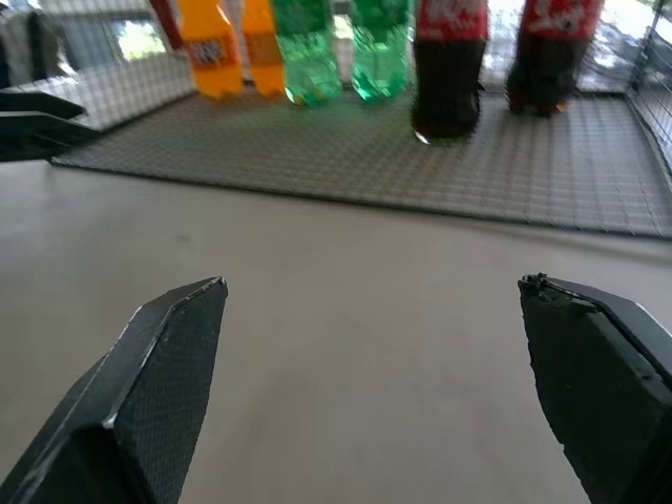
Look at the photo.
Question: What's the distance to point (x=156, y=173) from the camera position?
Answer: I'd say 32.5 cm.

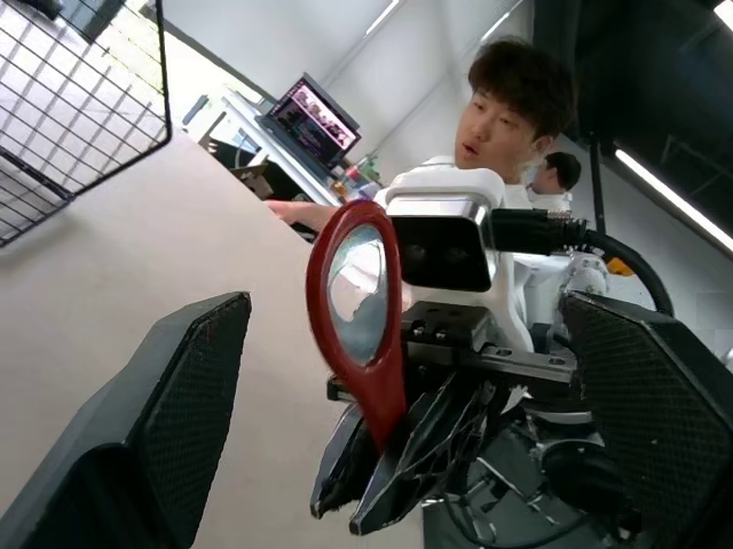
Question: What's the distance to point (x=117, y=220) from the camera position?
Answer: I'd say 29.6 cm.

